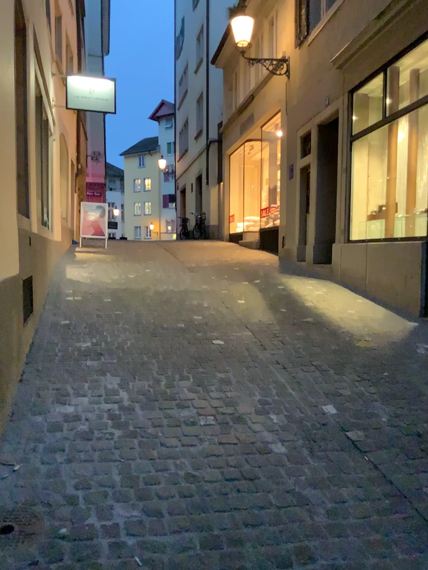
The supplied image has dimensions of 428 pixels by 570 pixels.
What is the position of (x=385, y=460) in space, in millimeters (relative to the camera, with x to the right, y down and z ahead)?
(895, 946, 2447)

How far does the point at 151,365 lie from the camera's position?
11.6 ft

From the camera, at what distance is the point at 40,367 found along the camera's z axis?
337 cm

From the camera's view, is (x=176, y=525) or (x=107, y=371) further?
(x=107, y=371)

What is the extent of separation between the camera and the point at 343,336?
176 inches

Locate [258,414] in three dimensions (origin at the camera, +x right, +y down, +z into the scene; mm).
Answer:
(277, 825, 2871)

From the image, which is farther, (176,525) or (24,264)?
(24,264)

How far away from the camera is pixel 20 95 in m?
2.94

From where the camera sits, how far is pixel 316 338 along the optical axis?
441 cm

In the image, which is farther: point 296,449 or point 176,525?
point 296,449

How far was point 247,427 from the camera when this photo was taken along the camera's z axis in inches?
106

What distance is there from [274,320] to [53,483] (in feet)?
10.5

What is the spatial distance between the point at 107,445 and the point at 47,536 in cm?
66

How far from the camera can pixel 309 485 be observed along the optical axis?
219 cm

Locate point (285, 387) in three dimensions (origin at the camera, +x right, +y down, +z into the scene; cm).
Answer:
(51, 76, 330)

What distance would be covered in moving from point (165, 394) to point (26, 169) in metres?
1.84

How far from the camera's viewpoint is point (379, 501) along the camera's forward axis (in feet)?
6.96

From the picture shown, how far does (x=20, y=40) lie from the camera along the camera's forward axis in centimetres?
279

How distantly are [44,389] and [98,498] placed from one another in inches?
47.8

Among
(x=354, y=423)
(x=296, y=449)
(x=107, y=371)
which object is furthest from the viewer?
(x=107, y=371)

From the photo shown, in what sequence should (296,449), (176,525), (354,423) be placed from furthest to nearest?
(354,423) → (296,449) → (176,525)

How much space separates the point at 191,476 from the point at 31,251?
222 cm

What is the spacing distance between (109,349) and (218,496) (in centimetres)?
203
